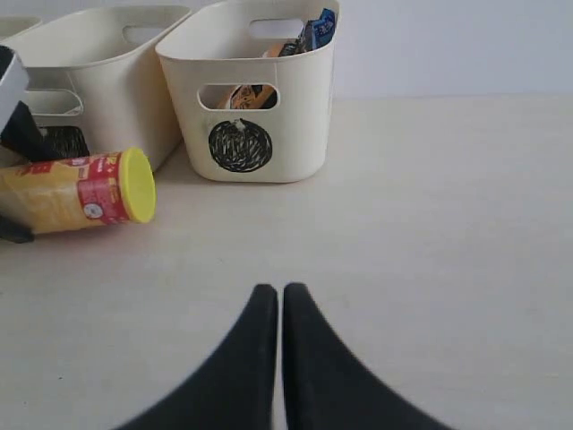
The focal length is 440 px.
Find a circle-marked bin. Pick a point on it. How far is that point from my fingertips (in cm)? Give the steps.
Where the fingertips would meet: pixel (282, 313), depth: about 12.0 cm
Circle-marked bin: pixel (289, 132), depth: about 44.2 cm
Forward = object depth - fingertip depth = 44.2 - 12.0 = 32.2 cm
Right of the fingertips: about 0.5 cm
Down from the fingertips: about -9.6 cm
Distance = sqrt(forward^2 + right^2 + down^2) = sqrt(32.2^2 + 0.5^2 + (-9.6)^2) = 33.6 cm
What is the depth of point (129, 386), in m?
0.30
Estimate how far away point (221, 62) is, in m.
0.40
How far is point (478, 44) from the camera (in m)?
0.60
